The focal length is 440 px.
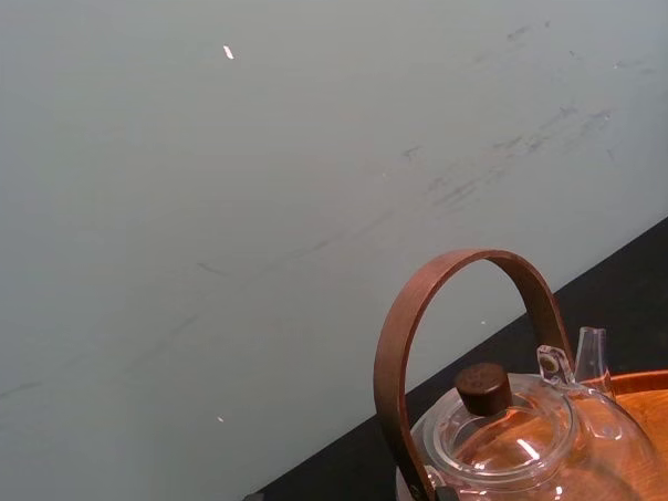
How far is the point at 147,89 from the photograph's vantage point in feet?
1.110

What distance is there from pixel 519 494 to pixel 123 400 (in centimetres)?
32.7

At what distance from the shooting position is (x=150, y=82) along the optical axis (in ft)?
1.109

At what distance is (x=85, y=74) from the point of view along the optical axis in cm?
32.6

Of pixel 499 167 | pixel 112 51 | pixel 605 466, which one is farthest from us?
pixel 499 167

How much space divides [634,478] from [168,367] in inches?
13.15

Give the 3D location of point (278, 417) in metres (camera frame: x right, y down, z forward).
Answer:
(-0.053, 0.158, 0.416)

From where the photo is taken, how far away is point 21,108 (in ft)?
1.049

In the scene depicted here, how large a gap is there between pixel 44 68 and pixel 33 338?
0.676 ft

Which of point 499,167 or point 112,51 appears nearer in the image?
point 112,51

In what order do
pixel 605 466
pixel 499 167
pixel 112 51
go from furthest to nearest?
pixel 499 167 → pixel 112 51 → pixel 605 466

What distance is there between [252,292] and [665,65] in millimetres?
525

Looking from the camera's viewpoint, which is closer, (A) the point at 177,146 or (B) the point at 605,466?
(B) the point at 605,466

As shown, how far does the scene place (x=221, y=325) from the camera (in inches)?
15.15

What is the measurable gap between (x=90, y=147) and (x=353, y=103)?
0.215 meters

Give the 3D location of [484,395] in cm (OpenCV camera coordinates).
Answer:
(6.1, 5.9, 17.6)

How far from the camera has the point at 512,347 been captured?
0.439 m

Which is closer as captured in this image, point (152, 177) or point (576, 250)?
point (152, 177)

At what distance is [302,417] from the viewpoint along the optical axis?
1.391ft

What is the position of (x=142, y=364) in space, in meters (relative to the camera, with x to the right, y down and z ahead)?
(-0.161, 0.096, 0.372)

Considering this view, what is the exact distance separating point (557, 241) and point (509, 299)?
0.086m

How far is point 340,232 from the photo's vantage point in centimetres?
40.1

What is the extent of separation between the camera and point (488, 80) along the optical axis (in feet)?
1.381
